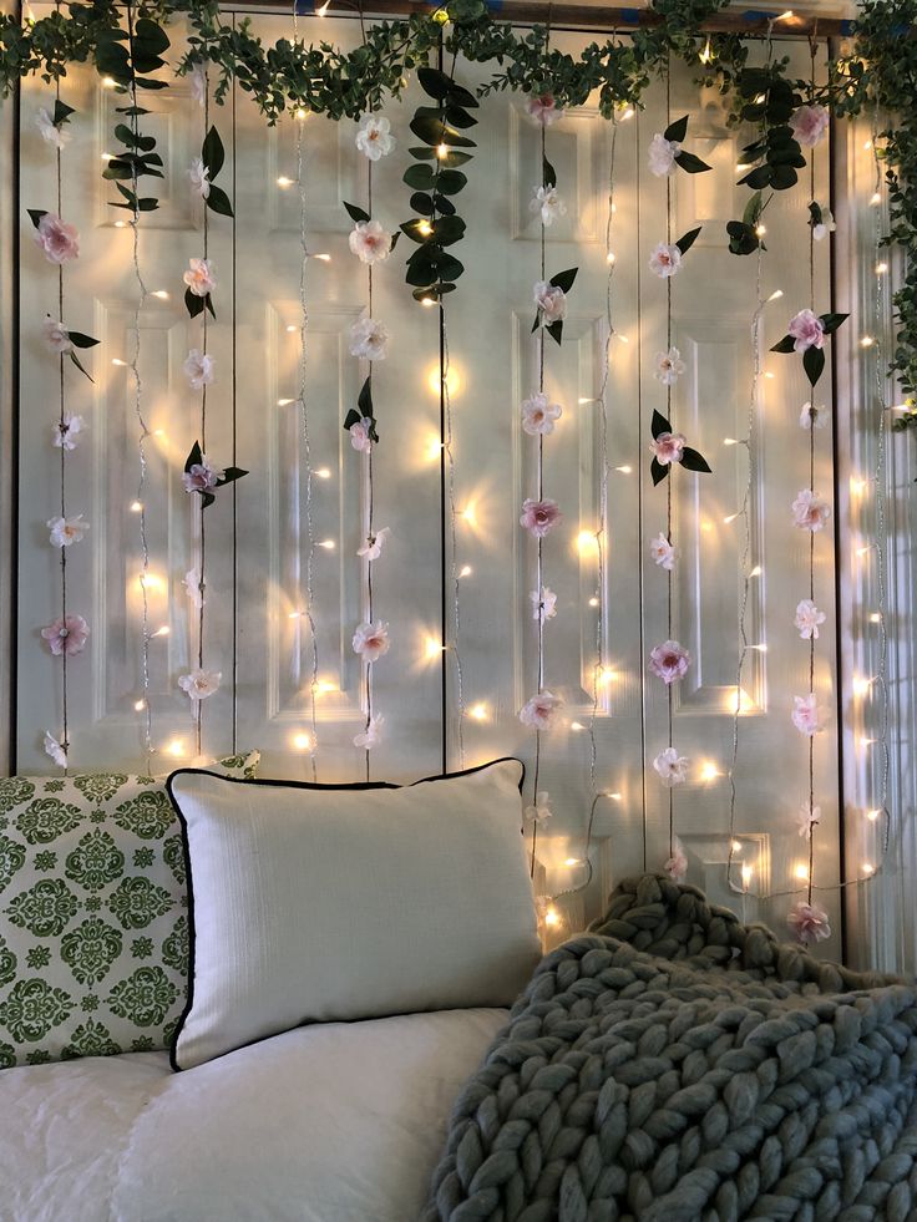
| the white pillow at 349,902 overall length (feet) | 1.6 |
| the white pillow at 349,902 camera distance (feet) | 5.4 |
